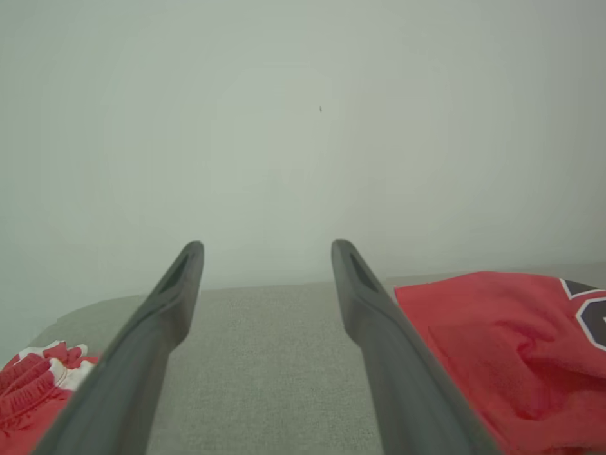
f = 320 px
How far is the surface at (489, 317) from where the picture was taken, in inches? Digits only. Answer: 11.1
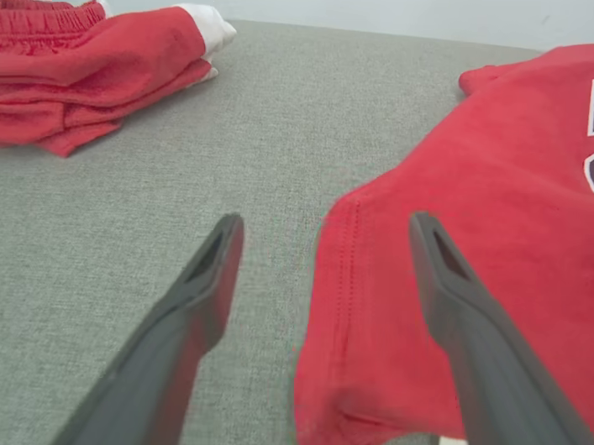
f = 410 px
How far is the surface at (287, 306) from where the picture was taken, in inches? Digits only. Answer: 7.3
